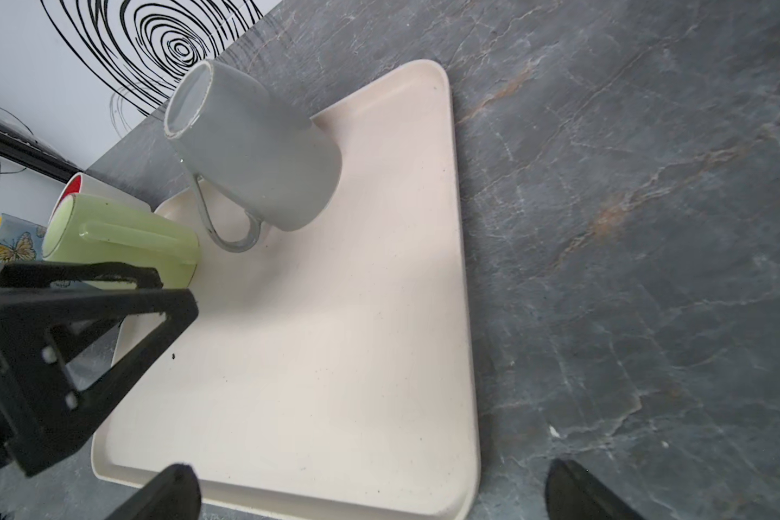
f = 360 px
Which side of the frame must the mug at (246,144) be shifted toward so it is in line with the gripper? right
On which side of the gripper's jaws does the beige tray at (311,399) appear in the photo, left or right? left
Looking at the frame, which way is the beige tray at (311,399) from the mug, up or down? down
